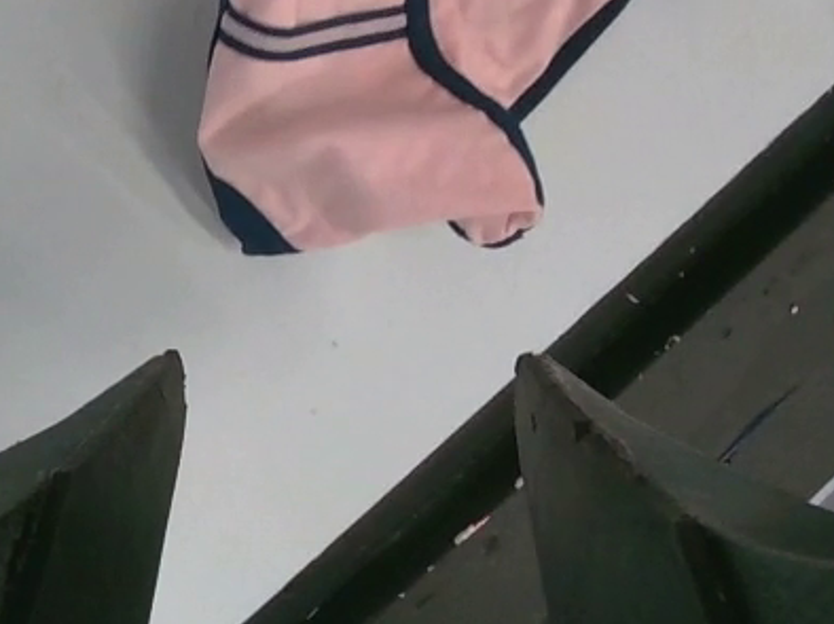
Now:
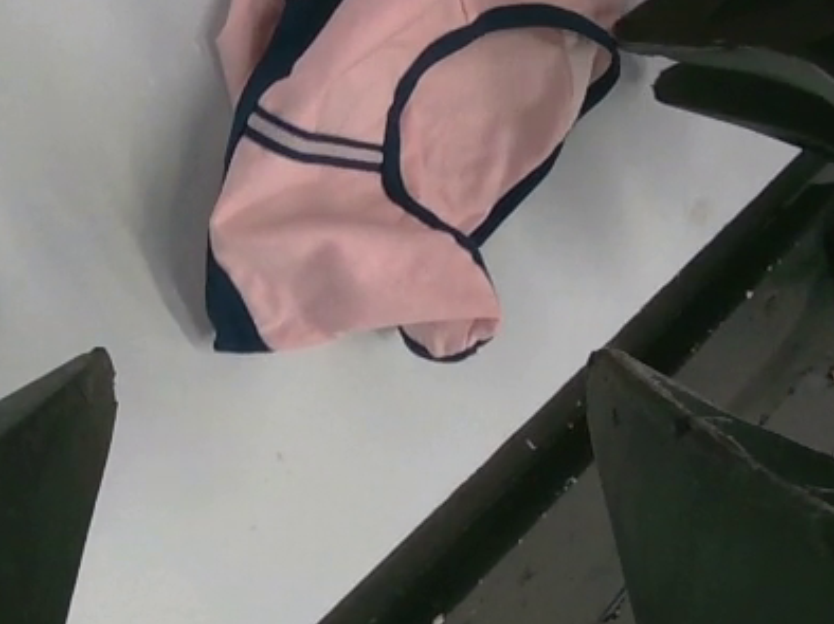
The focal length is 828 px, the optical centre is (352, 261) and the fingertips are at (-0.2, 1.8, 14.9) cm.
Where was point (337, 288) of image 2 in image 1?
[350, 192]
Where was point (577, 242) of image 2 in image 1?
[679, 77]
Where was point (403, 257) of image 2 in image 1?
[418, 151]
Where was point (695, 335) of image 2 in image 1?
out of view
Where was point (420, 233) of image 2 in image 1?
[441, 117]
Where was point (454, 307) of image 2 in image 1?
[480, 203]
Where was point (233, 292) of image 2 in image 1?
[244, 203]
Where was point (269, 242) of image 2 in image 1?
[263, 153]
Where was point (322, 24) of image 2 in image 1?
out of view
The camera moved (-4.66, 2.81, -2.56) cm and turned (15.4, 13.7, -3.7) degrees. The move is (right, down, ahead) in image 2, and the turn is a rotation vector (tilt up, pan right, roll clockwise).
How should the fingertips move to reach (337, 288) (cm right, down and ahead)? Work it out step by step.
Same point in image 1: (350, 192)
Lens distortion: small
With the camera's turn undone = (350, 192) rotated by (-15.4, -13.7, 3.7) degrees = (143, 412)
Shift in x = 143 - 337 = -194 px
Pixels from centre = 143 - 352 = -209 px
Depth = (focal length × move right - pixels from centre × move ahead) / shift = (828 × (-4.66) - (-209) × (-2.56)) / (-194) = (-3858.48 - 535.04) / (-194) = -4393.52 / (-194) = 22.6 cm
Right of the camera = (x - centre x) × depth / focal length = (337 - 352) × 22.6 / 828 = -0.4 cm
Down from the camera = (y - centre y) × depth / focal length = (288 - 261) × 22.6 / 828 = 0.7 cm
Offset = (right, down, depth) - fingertips = (-0.4, 0.7, 22.6) - (-0.2, 1.8, 14.9) = (-0.2, -1.1, 7.7) cm
If I closed now, would that point be between the fingertips? no
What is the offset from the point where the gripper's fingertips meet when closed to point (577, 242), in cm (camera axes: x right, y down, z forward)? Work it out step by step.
Same point in image 1: (679, 77)
Lens distortion: small
With the camera's turn undone = (679, 77) rotated by (-15.4, -13.7, 3.7) degrees = (465, 321)
Shift in x = 465 - 577 = -112 px
Pixels from centre = 465 - 352 = 113 px
Depth = (focal length × move right - pixels from centre × move ahead) / shift = (828 × (-4.66) - 113 × (-2.56)) / (-112) = (-3858.48 - (-289.28)) / (-112) = -3569.2 / (-112) = 31.9 cm
Right of the camera = (x - centre x) × depth / focal length = (577 - 352) × 31.9 / 828 = 8.7 cm
Down from the camera = (y - centre y) × depth / focal length = (242 - 261) × 31.9 / 828 = -0.7 cm
Offset = (right, down, depth) - fingertips = (8.7, -0.7, 31.9) - (-0.2, 1.8, 14.9) = (8.9, -2.5, 17.0) cm
If I closed now, would that point be between the fingertips? no
